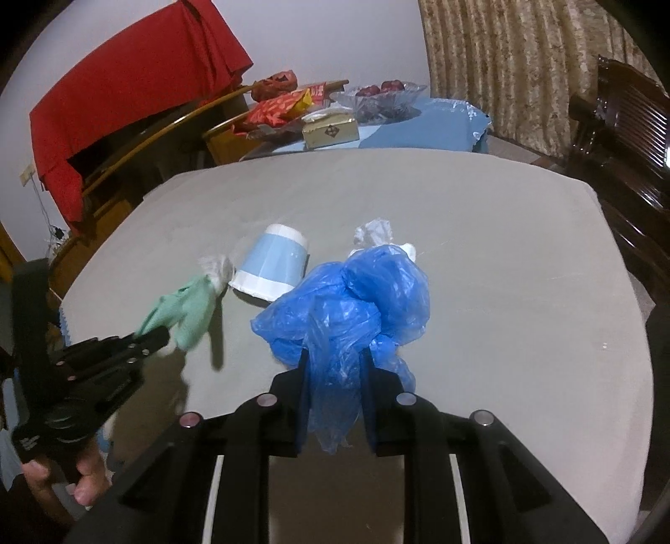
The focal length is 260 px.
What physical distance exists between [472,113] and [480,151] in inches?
6.76

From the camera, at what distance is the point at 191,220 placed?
44.7cm

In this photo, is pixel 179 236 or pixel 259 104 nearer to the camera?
pixel 179 236

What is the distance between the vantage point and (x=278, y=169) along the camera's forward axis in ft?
1.586

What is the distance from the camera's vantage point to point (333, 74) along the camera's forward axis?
140.5 cm

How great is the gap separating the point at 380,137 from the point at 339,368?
53.5 cm

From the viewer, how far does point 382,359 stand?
0.111 meters

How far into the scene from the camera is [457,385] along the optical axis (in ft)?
0.522

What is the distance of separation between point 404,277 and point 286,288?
0.482ft

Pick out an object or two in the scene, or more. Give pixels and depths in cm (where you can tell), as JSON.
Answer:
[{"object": "red cloth", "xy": [125, 105]}, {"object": "gold box", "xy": [330, 130], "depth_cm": 47.7}, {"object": "crumpled blue plastic bag", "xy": [356, 301], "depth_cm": 11.9}, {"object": "blue-clothed table", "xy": [419, 130], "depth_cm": 48.9}, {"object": "blue-and-white paper cup", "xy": [271, 264], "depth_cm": 23.9}]

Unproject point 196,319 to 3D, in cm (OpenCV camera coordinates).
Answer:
(-12.3, 3.1, 20.4)

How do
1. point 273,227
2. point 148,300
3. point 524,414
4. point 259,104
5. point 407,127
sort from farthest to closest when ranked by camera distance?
point 259,104
point 407,127
point 148,300
point 273,227
point 524,414

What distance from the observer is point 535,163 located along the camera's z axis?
121.6 cm

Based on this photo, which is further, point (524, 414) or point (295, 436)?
point (524, 414)

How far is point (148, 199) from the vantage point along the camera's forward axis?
723 mm

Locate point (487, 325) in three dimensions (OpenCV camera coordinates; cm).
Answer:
(12.3, 3.3, 18.1)

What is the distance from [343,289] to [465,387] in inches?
4.55

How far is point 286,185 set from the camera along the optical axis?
42.1 cm
